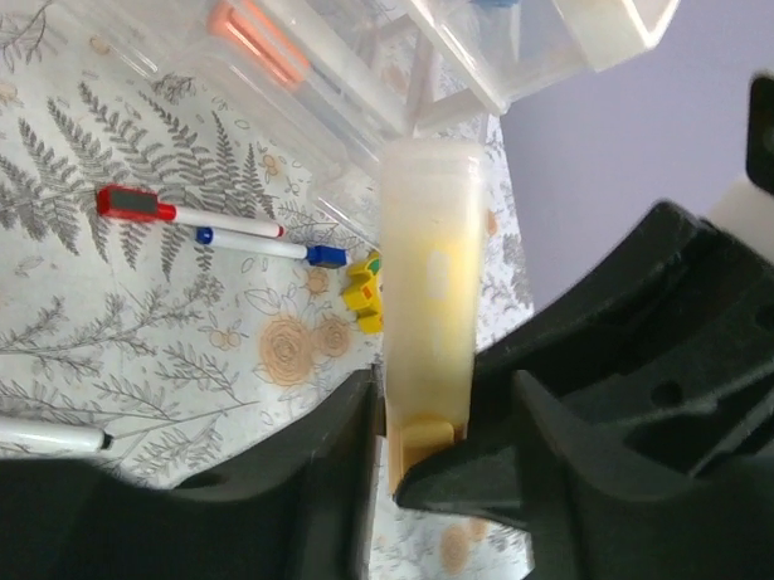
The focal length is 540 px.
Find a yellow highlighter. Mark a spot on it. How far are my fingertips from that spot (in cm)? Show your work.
Where the fingertips would meet: at (443, 376), depth ≈ 14.9 cm
Yellow highlighter: at (432, 181), depth ≈ 11.1 cm
Forward = object depth - fingertip depth = 11.1 - 14.9 = -3.8 cm
Right of the fingertips ≈ -0.2 cm
Down from the fingertips ≈ -4.5 cm
Distance = √(forward² + right² + down²) = √((-3.8)² + (-0.2)² + (-4.5)²) = 5.9 cm
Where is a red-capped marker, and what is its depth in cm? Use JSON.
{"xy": [129, 204], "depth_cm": 25.8}
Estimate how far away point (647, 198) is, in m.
0.645
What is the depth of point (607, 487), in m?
0.067
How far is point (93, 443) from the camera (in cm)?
22.9
